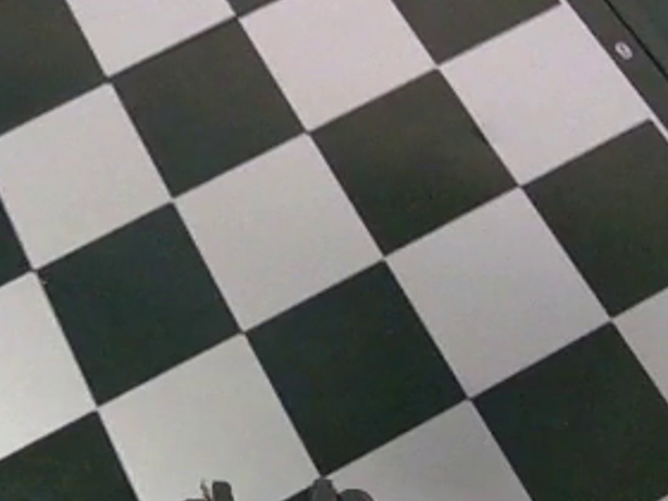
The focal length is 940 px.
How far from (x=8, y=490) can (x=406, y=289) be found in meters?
0.085

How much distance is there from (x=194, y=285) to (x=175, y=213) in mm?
16

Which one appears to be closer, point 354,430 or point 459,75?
point 354,430

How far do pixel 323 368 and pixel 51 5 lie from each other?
10.3 centimetres

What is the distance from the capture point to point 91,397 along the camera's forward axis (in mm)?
178

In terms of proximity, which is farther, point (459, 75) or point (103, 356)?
point (459, 75)

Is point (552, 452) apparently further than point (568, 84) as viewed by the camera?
No

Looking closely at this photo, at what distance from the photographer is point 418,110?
0.652ft

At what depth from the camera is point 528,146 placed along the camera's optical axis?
0.196 meters

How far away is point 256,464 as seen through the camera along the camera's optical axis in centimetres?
17.5

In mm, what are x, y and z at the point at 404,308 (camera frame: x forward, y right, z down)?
(185, 13, 11)

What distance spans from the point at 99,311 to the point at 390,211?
0.203 feet

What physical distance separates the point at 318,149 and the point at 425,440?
0.205 feet

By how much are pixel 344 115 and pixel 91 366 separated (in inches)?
2.89

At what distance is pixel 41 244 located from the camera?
187mm

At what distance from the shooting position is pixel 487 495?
0.174 m

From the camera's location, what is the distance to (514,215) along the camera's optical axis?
0.628ft

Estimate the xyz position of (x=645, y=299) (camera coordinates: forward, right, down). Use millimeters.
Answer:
(186, 60, 9)

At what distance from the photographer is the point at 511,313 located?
185mm

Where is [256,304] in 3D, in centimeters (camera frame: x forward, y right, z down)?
(18.4, -1.6, 1.0)

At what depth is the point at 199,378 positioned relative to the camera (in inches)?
7.07
